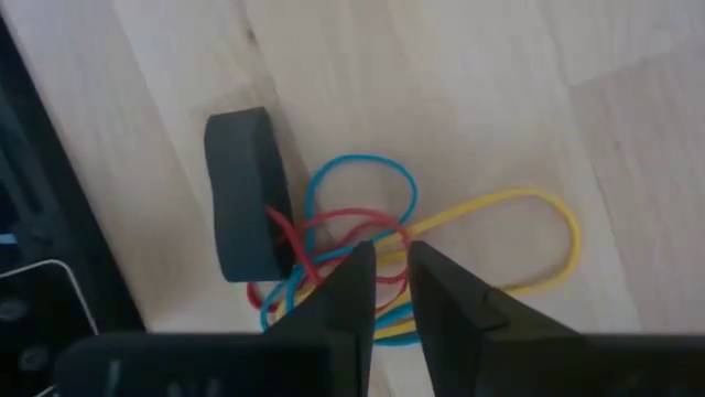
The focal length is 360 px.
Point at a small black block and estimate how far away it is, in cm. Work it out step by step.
Pixel: (243, 159)
Opposite edges: (239, 112), (260, 281)
Span in pixels = √((260 - 239)² + (281 - 112)²) = 170 px
Physical span ≈ 5.9 cm
Depth = focal length · physical span / span in pixels = 360 · 5.9 / 170 = 12.5 cm
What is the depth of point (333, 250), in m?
0.137
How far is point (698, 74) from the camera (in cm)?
11.3
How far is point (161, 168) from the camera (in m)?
0.141
